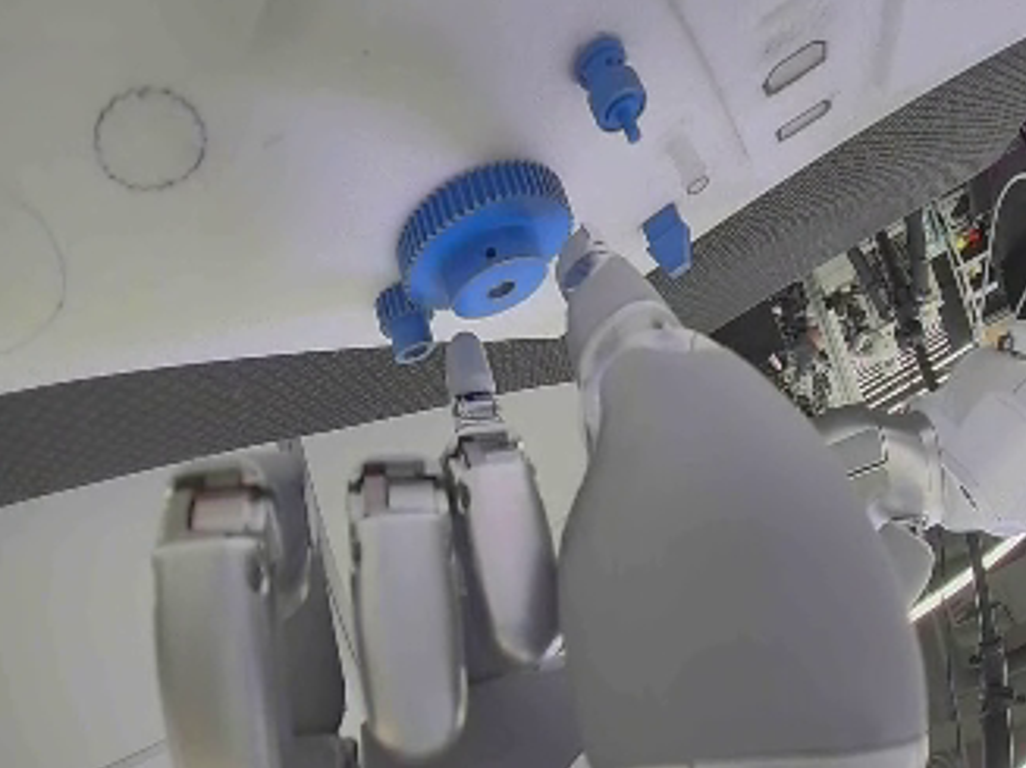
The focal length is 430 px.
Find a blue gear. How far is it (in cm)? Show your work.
Pixel: (484, 236)
Opposite edges: (402, 282), (565, 201)
Span in the image = sqrt((565 - 402)^2 + (282 - 201)^2) = 182 px
Actual span: about 5.6 cm
Distance = focal length * actual span / span in the image = 430 * 5.6 / 182 = 13.2 cm
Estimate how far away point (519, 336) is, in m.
0.28
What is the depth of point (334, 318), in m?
0.15
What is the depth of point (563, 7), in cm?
7.7
